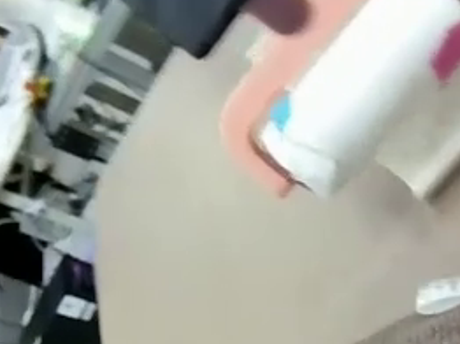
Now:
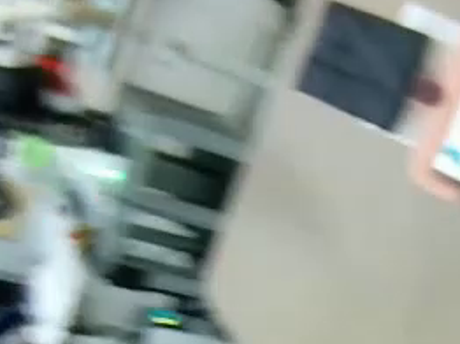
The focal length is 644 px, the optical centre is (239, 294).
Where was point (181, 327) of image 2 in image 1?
hidden
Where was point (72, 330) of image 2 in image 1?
[5, 186]
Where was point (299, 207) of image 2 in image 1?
[190, 134]
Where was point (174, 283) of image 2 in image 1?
hidden
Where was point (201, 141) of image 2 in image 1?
hidden
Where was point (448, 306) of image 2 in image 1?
out of view
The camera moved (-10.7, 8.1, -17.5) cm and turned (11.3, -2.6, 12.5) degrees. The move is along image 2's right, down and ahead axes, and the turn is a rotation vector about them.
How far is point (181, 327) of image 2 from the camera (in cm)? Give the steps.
In image 1: hidden, so can't triangulate
Depth ≈ 252.4 cm
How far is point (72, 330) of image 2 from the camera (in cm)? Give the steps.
In image 1: (5, 186)
Lens distortion: too large to triangulate
Depth ≈ 230.8 cm
